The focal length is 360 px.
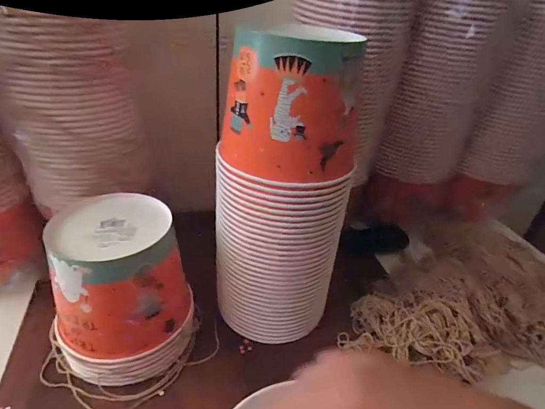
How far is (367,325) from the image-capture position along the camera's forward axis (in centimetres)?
51.6

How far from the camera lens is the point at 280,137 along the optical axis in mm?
348

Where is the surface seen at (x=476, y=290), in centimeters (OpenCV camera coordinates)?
(29.8, 12.7, 52.8)

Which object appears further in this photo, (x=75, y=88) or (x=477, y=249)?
(x=477, y=249)

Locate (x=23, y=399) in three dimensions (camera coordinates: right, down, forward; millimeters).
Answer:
(-281, 220, 407)

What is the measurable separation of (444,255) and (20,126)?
25.15 inches

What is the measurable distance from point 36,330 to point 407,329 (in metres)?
0.501

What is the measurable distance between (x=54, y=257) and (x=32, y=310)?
8.67 inches

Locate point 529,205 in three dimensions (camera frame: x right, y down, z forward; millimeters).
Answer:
(627, 3, 881)

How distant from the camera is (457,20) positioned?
486 mm

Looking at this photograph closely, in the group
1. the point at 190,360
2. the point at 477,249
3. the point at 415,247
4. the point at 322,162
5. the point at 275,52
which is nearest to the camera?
the point at 275,52

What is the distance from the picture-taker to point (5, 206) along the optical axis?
19.12 inches

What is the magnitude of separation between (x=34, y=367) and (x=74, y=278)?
6.90 inches

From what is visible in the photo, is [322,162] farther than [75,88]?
No

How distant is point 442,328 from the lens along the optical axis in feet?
1.550

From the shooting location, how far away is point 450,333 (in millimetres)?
467

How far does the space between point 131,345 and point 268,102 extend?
0.307 metres

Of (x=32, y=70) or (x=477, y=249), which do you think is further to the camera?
(x=477, y=249)

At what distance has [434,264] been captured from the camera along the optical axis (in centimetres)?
60.0

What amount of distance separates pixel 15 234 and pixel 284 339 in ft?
1.312

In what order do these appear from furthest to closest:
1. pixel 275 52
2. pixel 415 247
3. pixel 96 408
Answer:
1. pixel 415 247
2. pixel 96 408
3. pixel 275 52

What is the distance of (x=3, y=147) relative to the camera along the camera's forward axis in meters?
0.459

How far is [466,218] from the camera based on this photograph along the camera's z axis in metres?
0.628
